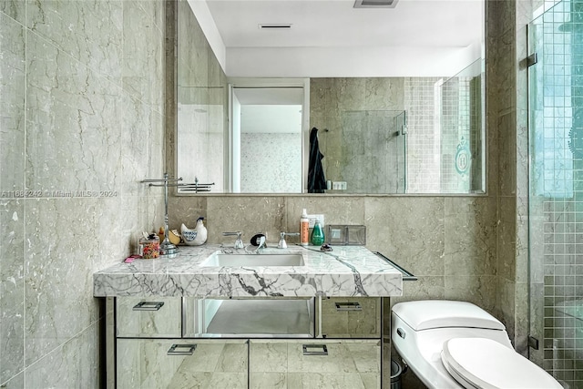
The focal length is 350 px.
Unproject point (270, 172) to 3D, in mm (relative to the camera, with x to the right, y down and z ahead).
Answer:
(-117, -119, 1891)

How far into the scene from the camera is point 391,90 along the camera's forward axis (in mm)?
1911

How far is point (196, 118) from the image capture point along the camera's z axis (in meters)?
1.96

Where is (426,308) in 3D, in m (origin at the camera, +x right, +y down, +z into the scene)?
(0.67, 0.57, 1.72)

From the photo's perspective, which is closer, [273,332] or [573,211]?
[273,332]

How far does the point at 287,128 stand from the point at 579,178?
1379mm

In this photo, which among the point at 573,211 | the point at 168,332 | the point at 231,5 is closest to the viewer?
the point at 168,332

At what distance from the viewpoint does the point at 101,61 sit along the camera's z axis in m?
1.29

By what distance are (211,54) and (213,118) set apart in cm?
36

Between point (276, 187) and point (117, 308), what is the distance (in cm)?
96

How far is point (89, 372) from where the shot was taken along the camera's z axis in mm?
1218

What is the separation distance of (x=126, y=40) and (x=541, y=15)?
77.5 inches

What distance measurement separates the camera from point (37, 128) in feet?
3.18

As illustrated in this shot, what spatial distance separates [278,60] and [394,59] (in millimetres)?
644

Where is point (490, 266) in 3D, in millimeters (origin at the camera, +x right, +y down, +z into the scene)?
(1108, 401, 1927)

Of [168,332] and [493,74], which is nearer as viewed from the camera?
[168,332]

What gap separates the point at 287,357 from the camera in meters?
1.27

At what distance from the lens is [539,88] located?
5.62ft

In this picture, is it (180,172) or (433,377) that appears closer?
(433,377)

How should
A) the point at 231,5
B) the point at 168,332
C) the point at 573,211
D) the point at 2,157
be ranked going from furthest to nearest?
1. the point at 231,5
2. the point at 573,211
3. the point at 168,332
4. the point at 2,157

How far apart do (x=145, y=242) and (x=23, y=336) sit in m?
0.63

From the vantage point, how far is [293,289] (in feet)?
4.06

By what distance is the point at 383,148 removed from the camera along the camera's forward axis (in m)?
1.90
